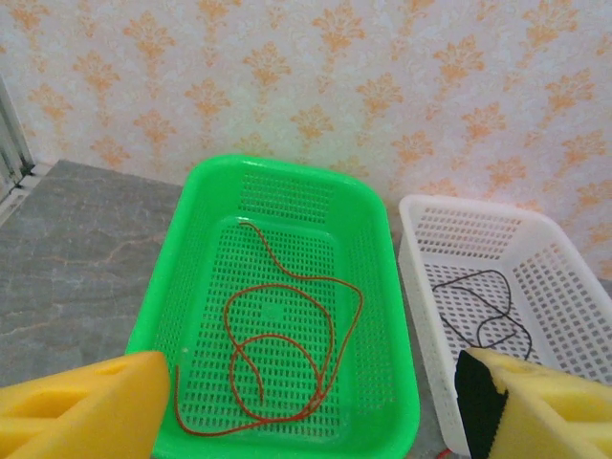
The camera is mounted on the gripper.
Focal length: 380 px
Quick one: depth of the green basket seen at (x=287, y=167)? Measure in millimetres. 532 mm
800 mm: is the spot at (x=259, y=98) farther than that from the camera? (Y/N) N
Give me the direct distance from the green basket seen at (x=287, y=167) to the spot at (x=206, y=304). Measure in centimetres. 21.6 cm
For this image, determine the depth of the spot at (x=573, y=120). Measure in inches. 18.5 in
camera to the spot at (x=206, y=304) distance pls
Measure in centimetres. 46.5 cm
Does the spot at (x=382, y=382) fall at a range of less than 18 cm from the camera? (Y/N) N
